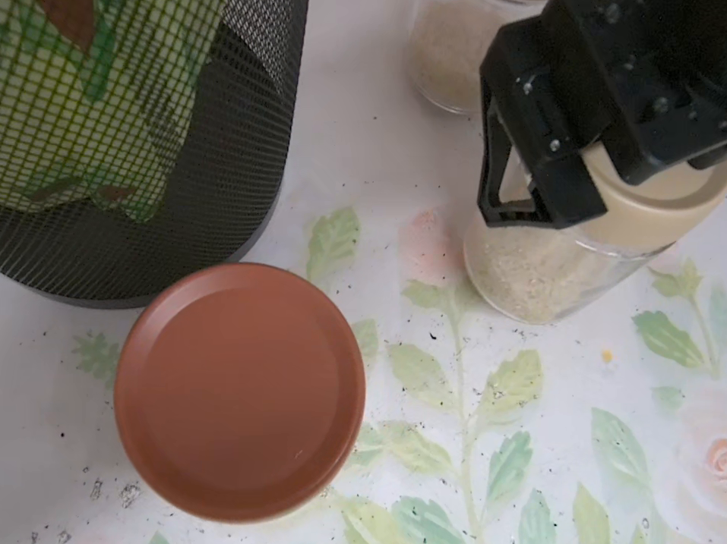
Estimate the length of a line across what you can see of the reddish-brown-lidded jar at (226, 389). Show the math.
Real size ≈ 7.9 cm
Edge pixels: (122, 357), (359, 430)
Size in pixels = √((359 − 122)² + (430 − 357)²) = 248 px
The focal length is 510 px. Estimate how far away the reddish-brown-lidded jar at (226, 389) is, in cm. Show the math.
Depth = focal length × real size / size in pixels = 510 × 7.9 / 248 = 16.2 cm
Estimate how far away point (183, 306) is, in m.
0.17
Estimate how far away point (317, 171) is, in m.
0.32
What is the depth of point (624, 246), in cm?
20.8
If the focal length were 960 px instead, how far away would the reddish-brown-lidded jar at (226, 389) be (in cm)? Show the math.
Depth = focal length × real size / size in pixels = 960 × 7.9 / 248 = 30.6 cm
